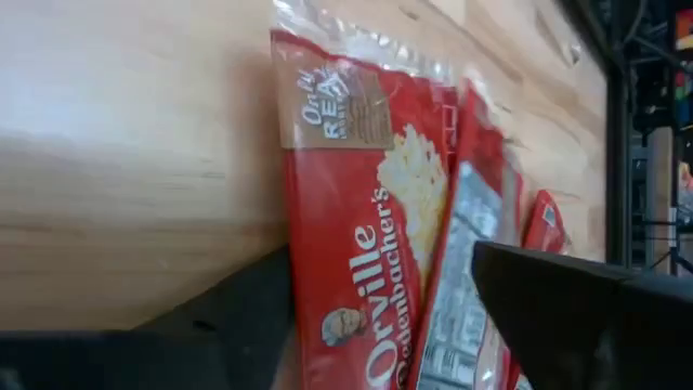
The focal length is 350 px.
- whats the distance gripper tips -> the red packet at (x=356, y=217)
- 23 mm.
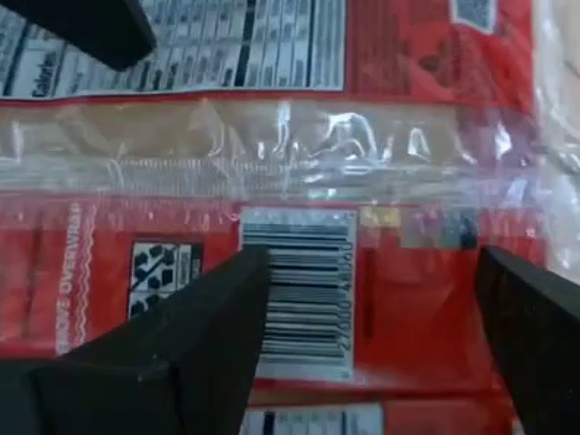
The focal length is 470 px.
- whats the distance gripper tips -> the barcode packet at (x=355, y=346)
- 18 mm.
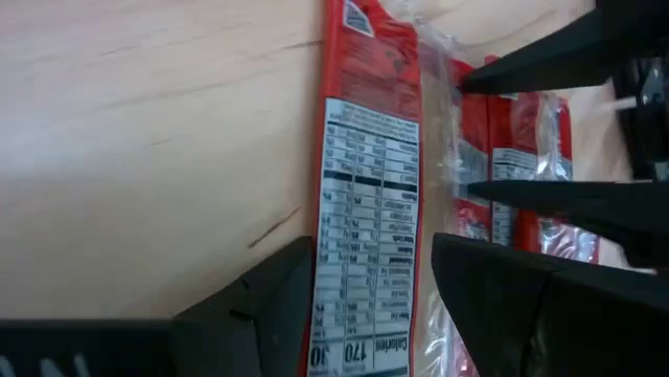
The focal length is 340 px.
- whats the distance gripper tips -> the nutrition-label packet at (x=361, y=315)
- 21 mm.
